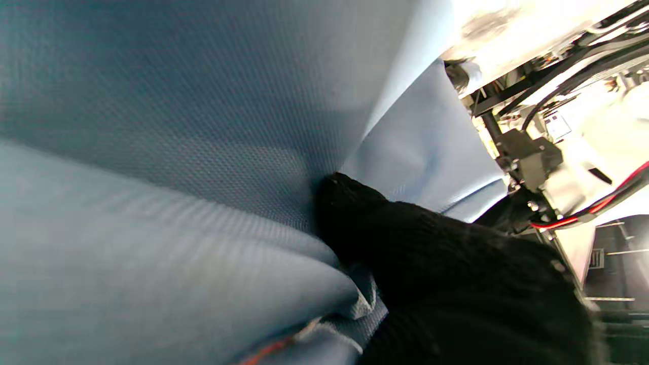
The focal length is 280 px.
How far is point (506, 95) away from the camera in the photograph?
2.581 ft

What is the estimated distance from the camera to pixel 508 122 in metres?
0.819

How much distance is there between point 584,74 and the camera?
65.4 cm

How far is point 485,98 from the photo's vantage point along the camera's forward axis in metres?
0.835
